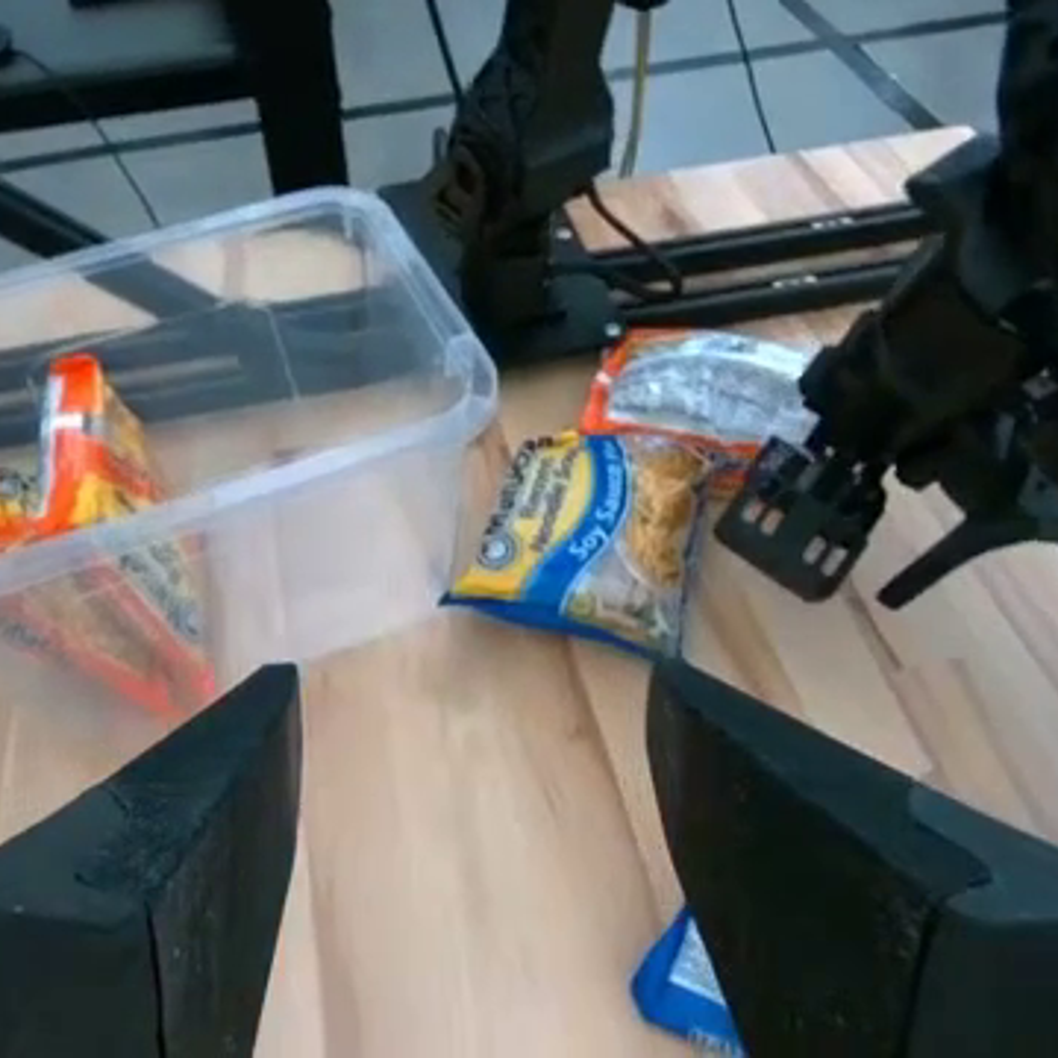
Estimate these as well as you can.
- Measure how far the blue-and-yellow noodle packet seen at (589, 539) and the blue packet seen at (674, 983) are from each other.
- Roughly 18.9 cm.
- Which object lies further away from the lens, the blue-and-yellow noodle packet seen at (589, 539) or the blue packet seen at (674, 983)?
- The blue-and-yellow noodle packet.
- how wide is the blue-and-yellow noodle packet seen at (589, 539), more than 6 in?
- No.
